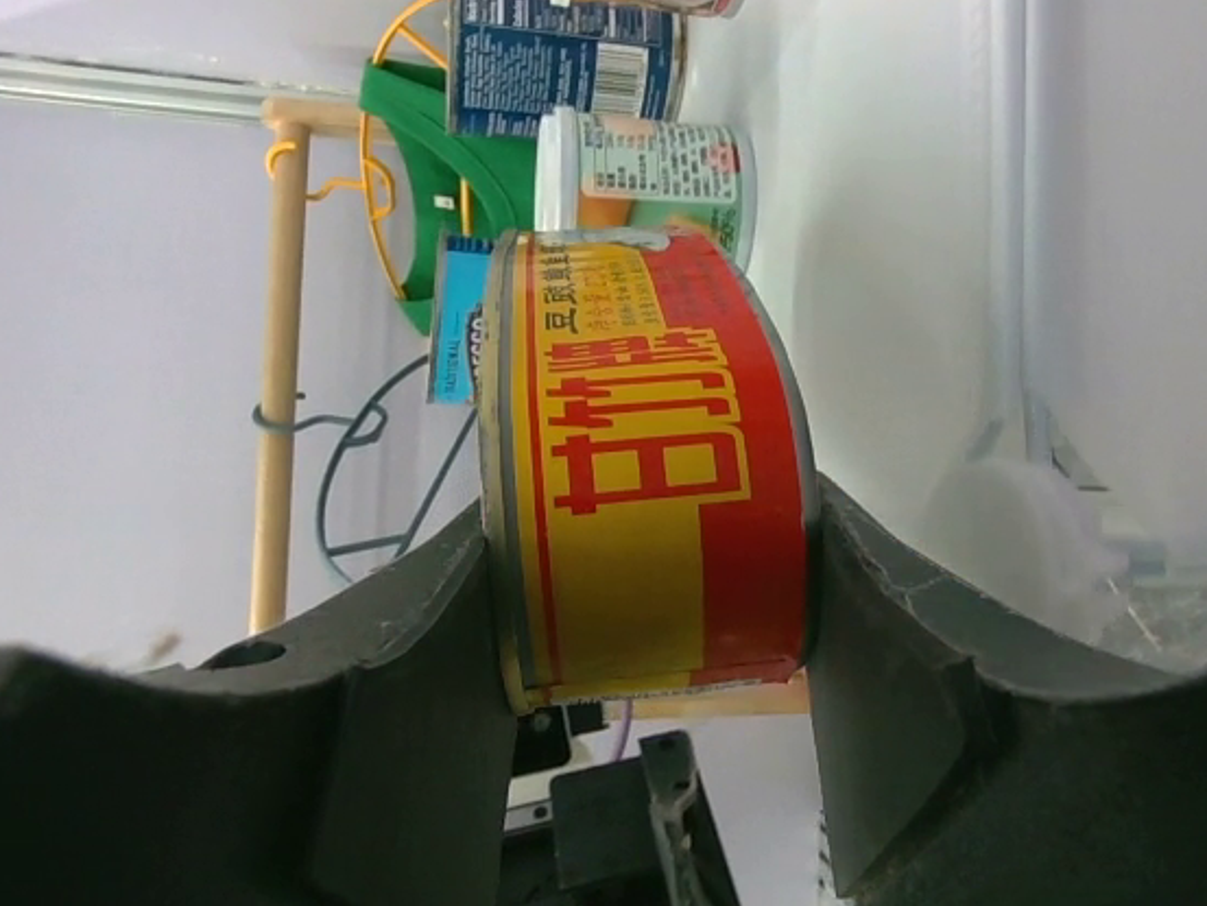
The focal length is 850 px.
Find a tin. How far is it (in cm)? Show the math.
Position in the image: (653, 503)
Edges: (484, 476), (809, 439)
Size in the image = sqrt((809 - 484)**2 + (476 - 439)**2) = 327 px
Real size ~ 4.3 cm
Depth = focal length * real size / size in the image = 850 * 4.3 / 327 = 11.2 cm
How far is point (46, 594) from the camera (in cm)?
78.8
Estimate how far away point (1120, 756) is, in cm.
4.6
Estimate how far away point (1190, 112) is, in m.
0.14
